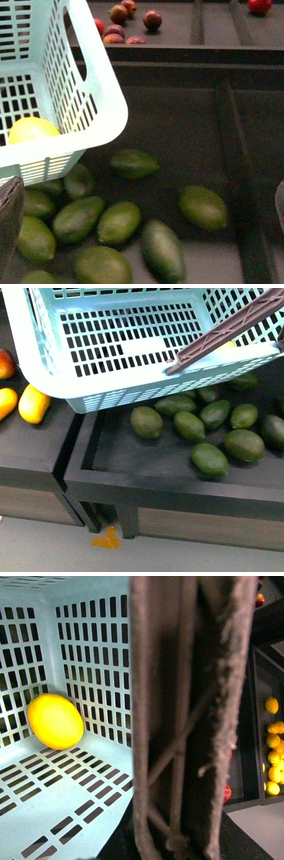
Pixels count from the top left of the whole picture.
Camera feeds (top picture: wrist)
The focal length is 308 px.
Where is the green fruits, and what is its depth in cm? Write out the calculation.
Location: (121, 221)
Edge pixels: (100, 241), (135, 205)
Apparent size = sqrt((135 - 100)^2 + (241 - 205)^2) = 50 px
Physical size: about 7.7 cm
Depth = focal length * physical size / apparent size = 308 * 7.7 / 50 = 47.4 cm
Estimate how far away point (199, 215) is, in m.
0.489
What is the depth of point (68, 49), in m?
0.377
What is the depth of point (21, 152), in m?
0.238
